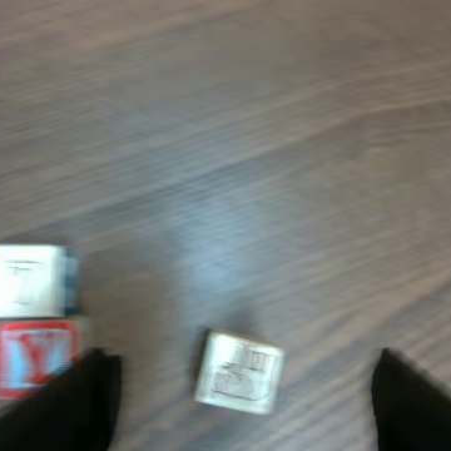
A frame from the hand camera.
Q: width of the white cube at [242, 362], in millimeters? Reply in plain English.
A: For the white cube at [242, 362], the width is 34 mm.
